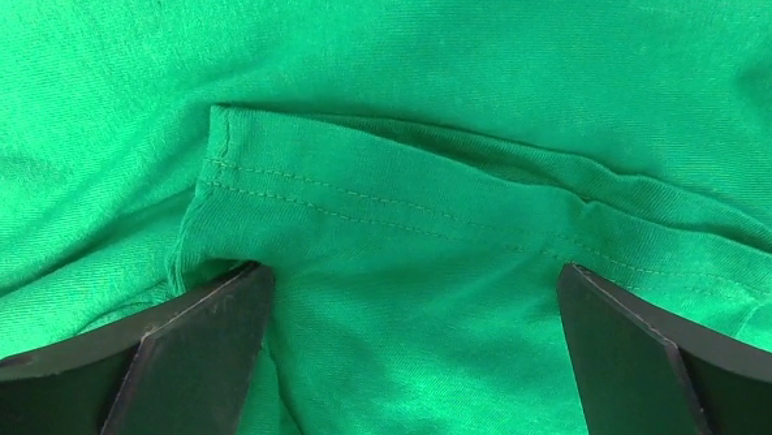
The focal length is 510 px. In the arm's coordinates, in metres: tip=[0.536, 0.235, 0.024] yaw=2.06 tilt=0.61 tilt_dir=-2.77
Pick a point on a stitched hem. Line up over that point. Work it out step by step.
Stitched hem: at (391, 194)
Going straight down, the gripper lands at: (408, 274)
Error right in the image ≈ -0.006 m
Error up in the image ≈ 0.026 m
Image right, in the arm's axes = (cos(yaw), sin(yaw)) = (cos(2.06), sin(2.06)) = (-0.470, 0.883)
Image up, in the arm's axes = (-sin(yaw), cos(yaw)) = (-0.883, -0.470)
Move = error right × image right + error up × image up = -0.006 × (-0.470, 0.883) + 0.026 × (-0.883, -0.470) = (-0.020, -0.018) m
Target = tip + move = (0.536, 0.235) + (-0.020, -0.018) = (0.516, 0.217) m
Distance to move = √((-0.020)² + (-0.018)²) = 0.027 m
Lined up before moving (within 0.02 m)? 0.027 ≥ 0.02, so no
